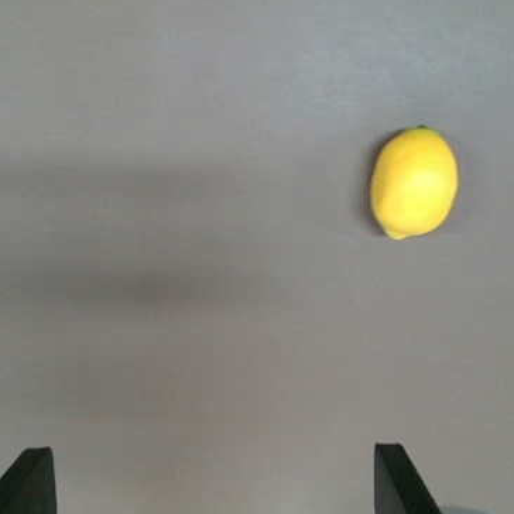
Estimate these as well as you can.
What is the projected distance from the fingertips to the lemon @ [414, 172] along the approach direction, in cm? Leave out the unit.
26.2

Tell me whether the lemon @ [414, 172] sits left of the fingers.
no

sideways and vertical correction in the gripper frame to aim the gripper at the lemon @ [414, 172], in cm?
right 13.8 and up 9.3

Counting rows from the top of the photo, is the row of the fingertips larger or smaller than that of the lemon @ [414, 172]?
larger

